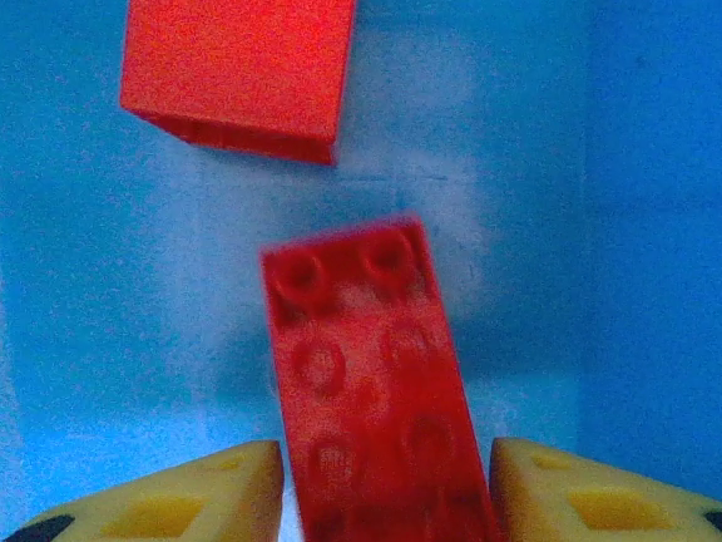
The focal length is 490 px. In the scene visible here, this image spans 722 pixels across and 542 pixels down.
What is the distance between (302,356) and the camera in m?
0.077

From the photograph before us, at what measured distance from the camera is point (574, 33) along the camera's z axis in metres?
0.103

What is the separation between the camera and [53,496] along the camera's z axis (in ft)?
0.359

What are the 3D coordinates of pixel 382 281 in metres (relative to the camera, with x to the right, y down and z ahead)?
(0.004, 0.002, 0.079)

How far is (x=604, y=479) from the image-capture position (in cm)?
7.0

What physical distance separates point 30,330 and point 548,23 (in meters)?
0.127

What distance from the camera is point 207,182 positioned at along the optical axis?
104 millimetres

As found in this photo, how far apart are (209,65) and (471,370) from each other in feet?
0.259

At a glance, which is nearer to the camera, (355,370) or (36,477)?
(355,370)

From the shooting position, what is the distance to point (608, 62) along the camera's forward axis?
98mm

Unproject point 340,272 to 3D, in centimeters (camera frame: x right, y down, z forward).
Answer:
(-0.3, 0.0, 8.0)

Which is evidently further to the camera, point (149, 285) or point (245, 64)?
point (149, 285)

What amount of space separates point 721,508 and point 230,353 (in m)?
0.090

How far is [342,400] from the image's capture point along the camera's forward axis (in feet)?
0.249

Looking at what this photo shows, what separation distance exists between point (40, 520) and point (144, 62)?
6.4 cm

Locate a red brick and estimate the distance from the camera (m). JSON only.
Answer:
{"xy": [369, 395], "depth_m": 0.076}

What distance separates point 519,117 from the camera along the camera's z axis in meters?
0.104

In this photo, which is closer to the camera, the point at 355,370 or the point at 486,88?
the point at 355,370
